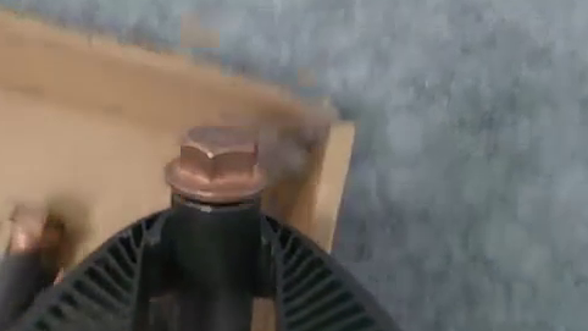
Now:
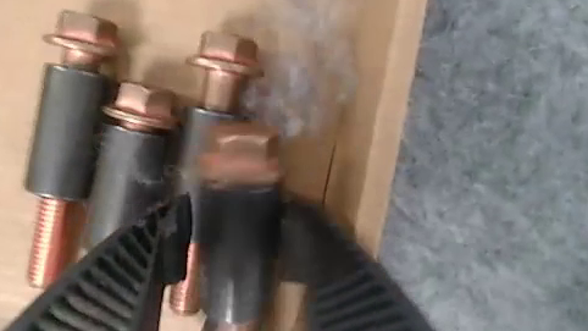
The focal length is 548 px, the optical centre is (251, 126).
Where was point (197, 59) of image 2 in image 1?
hidden
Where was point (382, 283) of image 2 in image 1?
on the gripper
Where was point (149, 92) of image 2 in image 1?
hidden
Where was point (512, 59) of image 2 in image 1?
[419, 293]
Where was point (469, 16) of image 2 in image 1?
[380, 250]
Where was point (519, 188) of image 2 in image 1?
out of view
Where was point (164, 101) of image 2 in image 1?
hidden
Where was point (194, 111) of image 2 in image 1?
hidden
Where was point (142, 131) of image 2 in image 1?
hidden
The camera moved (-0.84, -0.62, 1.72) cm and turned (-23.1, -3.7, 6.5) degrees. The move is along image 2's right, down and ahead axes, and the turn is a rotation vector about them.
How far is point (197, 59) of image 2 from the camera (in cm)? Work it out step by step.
Same point in image 1: hidden, so can't triangulate
Depth by eye ≈ 14.7 cm
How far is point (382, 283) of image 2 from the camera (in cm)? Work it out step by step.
Same point in image 1: it moves with the camera, so can't triangulate
Depth by eye ≈ 9.8 cm
